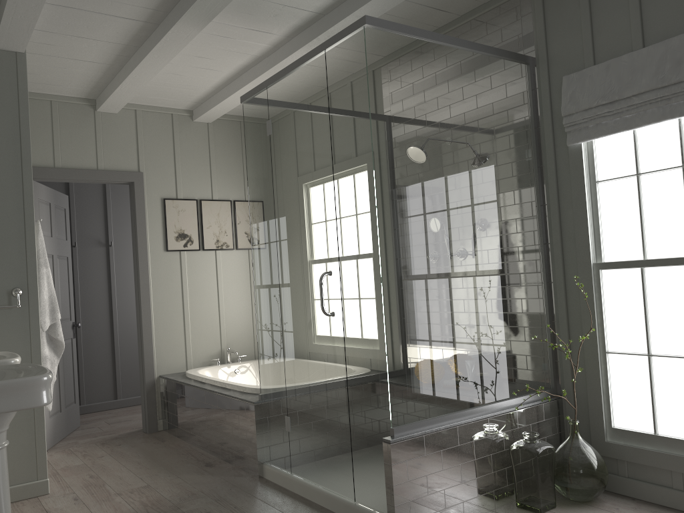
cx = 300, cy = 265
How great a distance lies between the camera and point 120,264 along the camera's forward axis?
6.20 metres

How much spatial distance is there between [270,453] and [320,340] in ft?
3.05

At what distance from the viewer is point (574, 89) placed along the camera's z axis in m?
3.07

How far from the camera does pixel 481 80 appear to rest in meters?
3.10

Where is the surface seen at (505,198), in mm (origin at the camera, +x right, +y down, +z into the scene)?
(1093, -358, 3152)

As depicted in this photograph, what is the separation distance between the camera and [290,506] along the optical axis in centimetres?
310

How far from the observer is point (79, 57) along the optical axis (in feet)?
13.1

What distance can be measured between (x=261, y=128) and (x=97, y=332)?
11.4 ft

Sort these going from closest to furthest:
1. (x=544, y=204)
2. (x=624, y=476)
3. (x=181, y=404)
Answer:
1. (x=624, y=476)
2. (x=544, y=204)
3. (x=181, y=404)

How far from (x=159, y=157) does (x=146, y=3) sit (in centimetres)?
193

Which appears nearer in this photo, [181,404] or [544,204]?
[544,204]

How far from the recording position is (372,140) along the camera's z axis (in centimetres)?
267

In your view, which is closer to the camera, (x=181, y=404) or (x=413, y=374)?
(x=413, y=374)

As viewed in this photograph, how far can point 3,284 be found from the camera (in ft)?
11.4

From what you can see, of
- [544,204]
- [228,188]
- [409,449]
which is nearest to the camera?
[409,449]

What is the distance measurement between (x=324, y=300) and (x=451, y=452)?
0.95m

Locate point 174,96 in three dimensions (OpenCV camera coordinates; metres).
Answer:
(-1.05, -1.41, 4.91)

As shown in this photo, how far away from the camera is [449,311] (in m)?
2.87

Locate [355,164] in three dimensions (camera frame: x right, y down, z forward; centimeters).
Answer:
(26, -47, 277)

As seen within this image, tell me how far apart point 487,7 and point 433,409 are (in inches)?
94.8

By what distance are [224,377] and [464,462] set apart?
2688 mm

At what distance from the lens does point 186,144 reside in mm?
5271
